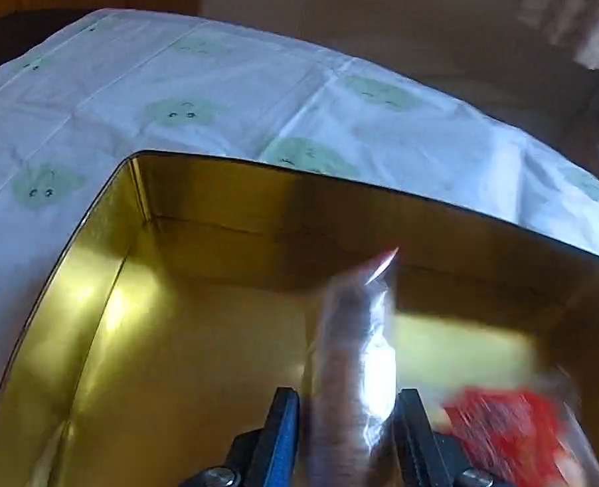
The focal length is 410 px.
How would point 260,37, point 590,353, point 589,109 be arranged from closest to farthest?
point 590,353 < point 260,37 < point 589,109

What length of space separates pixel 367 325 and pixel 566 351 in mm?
173

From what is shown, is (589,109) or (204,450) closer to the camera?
(204,450)

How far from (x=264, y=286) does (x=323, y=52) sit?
0.277 meters

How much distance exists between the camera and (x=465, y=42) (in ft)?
3.570

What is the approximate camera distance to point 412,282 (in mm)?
224

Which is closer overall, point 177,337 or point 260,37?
point 177,337

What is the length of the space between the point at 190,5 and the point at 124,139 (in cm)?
141.3

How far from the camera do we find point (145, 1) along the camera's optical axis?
1.142 m

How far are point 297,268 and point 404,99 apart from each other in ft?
0.691

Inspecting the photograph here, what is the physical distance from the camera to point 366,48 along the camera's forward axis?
1275mm

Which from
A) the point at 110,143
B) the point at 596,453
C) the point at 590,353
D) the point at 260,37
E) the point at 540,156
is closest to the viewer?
the point at 596,453

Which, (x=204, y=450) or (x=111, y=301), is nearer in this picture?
(x=204, y=450)

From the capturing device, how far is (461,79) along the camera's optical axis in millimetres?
1186

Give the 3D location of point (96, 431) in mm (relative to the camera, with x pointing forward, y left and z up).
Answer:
(158, 97, -83)

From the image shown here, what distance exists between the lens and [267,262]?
0.224 m

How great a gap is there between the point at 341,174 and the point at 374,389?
189 mm

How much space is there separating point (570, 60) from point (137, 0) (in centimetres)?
136.3

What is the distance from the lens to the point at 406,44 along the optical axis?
1199mm

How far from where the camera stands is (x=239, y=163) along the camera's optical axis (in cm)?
19.5

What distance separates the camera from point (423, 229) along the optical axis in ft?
0.678

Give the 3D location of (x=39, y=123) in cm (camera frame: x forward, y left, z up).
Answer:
(29.1, 22.6, 11.0)

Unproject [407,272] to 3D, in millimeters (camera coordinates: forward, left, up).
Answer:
(228, -62, -16)
